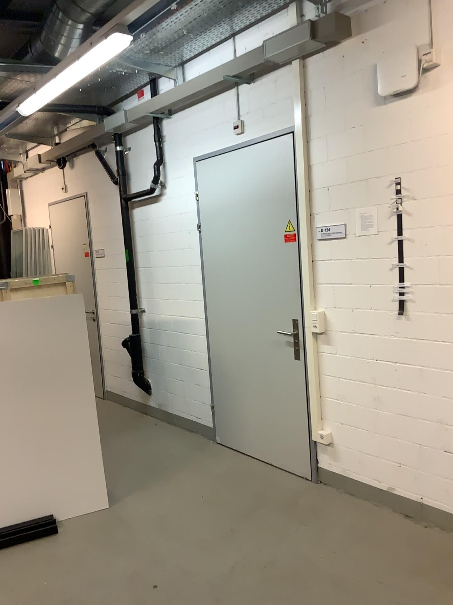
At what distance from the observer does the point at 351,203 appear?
2924 millimetres

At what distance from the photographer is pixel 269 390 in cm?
362

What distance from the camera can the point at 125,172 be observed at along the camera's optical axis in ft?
16.0

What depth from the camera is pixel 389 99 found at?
8.70ft

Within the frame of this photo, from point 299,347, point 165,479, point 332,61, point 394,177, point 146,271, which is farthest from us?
point 146,271

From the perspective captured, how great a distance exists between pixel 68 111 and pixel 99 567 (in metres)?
3.59

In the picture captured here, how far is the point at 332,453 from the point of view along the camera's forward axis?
128 inches

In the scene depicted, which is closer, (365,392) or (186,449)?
(365,392)

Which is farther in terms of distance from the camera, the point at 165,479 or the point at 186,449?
the point at 186,449

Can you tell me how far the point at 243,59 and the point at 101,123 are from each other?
1818 mm

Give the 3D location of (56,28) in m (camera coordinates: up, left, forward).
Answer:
(1.94, 1.23, 3.64)

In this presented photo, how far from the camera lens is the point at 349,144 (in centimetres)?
289

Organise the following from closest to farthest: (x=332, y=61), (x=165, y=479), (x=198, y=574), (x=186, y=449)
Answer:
(x=198, y=574)
(x=332, y=61)
(x=165, y=479)
(x=186, y=449)

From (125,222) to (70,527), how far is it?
112 inches

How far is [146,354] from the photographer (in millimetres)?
4949

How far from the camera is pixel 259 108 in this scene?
11.2 ft

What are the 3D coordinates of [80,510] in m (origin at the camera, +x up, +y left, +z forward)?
(-1.34, 0.91, 3.14)

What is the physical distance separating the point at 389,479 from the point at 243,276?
1.67 meters

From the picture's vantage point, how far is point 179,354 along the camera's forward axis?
14.8 feet

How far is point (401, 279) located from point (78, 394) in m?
2.11

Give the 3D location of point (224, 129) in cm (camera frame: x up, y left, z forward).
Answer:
(122, 1, 369)

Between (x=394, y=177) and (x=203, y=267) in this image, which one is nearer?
(x=394, y=177)

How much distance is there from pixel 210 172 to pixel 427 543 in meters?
2.82
